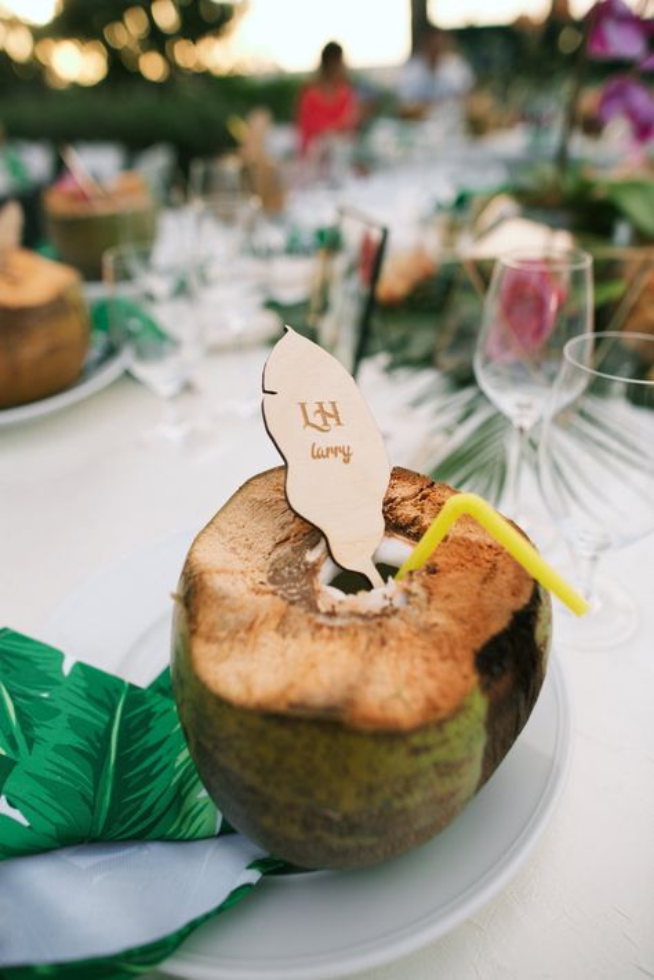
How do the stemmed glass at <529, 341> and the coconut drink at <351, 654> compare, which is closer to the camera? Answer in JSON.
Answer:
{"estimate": "coconut drink"}
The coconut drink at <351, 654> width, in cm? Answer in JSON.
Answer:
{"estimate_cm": 13.9}
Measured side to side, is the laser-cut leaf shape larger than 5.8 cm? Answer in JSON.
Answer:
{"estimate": false}
